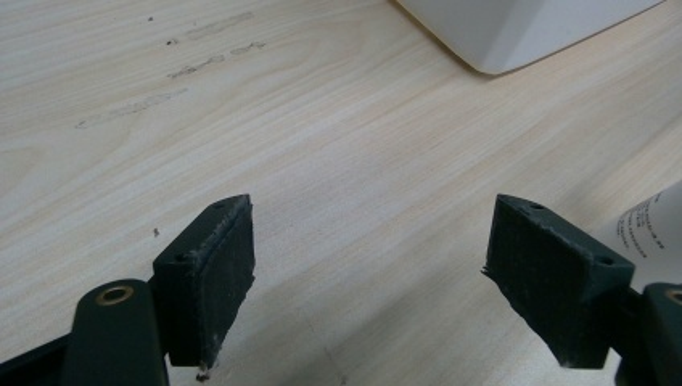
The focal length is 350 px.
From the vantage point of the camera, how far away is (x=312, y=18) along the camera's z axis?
20.1cm

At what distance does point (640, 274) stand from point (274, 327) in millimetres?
124

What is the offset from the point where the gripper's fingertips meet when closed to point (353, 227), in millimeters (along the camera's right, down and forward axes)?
(-5, 6, 24)

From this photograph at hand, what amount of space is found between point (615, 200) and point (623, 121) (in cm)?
5.3

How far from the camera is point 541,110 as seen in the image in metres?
0.178

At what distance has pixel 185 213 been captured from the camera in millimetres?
135

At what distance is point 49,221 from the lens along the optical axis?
0.130 m

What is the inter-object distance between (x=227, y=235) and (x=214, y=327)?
1.9 cm

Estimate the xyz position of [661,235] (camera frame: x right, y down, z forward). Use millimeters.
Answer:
(98, 13, 106)

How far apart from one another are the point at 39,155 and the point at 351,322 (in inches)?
5.65

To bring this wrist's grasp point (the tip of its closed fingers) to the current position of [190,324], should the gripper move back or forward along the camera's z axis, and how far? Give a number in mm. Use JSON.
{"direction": "back", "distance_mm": 49}

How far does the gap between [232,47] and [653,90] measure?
0.232 meters

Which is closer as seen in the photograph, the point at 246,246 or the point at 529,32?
the point at 246,246

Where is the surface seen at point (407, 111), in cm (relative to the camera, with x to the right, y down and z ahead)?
(3.2, -4.0, 17.0)

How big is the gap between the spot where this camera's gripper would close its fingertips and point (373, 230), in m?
0.026

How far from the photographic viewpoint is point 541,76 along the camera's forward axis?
0.191 metres

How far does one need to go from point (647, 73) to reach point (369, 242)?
0.649 ft

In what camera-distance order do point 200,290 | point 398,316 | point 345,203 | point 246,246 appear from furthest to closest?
point 345,203 > point 398,316 > point 246,246 > point 200,290

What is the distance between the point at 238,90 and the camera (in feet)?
0.554

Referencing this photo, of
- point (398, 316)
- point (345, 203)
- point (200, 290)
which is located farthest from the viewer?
point (345, 203)

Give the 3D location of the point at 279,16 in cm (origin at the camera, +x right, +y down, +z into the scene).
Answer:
(-3.6, -10.1, 19.9)

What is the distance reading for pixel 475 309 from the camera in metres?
0.126

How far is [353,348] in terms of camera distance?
116mm

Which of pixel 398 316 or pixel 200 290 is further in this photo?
pixel 398 316

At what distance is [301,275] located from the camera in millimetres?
127

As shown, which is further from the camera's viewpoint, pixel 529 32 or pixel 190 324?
pixel 529 32

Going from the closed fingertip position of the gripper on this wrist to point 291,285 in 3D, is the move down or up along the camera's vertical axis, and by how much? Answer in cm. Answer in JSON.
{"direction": "down", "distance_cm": 2.6}
